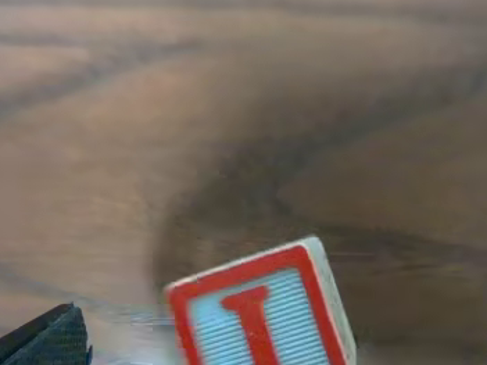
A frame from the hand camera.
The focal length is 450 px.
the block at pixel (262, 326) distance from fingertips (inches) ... 0.5
